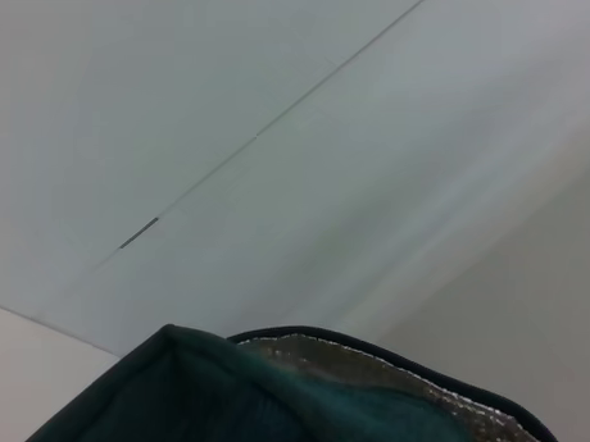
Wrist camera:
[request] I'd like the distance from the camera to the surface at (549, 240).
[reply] 156.5 centimetres
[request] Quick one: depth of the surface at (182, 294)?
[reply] 81.3 centimetres
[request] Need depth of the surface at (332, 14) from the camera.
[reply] 60.0 centimetres
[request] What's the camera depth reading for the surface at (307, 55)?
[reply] 61.9 centimetres
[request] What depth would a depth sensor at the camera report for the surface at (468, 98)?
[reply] 89.7 centimetres
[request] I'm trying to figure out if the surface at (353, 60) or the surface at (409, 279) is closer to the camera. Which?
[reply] The surface at (353, 60)
